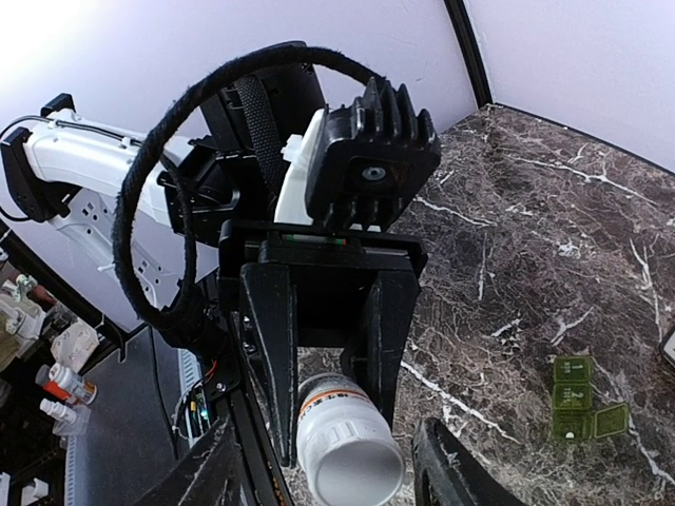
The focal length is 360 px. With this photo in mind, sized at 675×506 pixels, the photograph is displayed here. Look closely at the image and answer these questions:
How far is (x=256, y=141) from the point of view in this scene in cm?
19.2

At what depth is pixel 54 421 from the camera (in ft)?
1.977

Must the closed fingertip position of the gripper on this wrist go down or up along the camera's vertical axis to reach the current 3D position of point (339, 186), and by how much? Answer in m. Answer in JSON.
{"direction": "up", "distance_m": 0.074}

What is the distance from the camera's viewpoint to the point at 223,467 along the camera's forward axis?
0.255ft

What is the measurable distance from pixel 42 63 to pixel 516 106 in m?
0.940

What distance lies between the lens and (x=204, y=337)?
0.523m

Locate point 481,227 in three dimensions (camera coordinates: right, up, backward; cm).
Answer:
(22.7, 3.9, -50.0)

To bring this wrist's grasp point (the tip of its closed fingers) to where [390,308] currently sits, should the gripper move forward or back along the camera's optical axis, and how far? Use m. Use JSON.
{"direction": "forward", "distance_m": 0.057}

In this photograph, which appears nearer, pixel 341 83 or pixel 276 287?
pixel 276 287

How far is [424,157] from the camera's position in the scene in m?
0.100

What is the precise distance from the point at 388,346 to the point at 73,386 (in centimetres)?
76.0

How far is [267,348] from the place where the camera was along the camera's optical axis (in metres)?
0.133

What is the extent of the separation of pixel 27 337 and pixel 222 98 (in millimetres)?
1317

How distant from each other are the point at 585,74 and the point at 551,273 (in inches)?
14.83

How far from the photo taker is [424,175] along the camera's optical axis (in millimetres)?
107

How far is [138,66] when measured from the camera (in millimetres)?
496

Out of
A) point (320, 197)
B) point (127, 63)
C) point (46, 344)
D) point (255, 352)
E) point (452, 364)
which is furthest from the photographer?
point (46, 344)

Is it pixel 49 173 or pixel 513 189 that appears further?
pixel 513 189

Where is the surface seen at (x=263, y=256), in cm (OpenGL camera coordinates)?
(-2.7, -0.1, -15.1)

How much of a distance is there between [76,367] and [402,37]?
3.510 ft

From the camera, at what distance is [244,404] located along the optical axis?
471mm

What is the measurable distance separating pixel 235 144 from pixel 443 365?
0.325 m

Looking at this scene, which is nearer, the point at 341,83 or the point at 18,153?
the point at 18,153

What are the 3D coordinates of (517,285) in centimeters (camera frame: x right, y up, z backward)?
(23.8, -3.9, -41.0)

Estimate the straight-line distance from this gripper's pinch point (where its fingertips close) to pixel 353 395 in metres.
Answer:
0.029

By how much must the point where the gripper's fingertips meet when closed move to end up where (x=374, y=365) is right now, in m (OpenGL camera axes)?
(0.019, 0.007, -0.046)

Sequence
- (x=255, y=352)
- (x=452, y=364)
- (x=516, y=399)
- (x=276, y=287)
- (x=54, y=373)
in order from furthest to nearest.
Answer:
(x=54, y=373), (x=452, y=364), (x=516, y=399), (x=255, y=352), (x=276, y=287)
